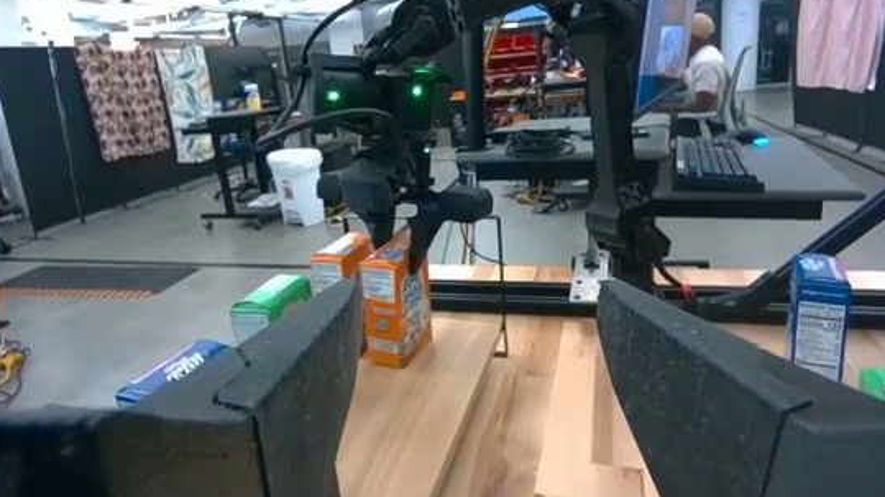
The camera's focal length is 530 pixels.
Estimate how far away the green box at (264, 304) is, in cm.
49.3
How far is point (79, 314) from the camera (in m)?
3.060
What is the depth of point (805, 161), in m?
1.171
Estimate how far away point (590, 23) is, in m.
0.606
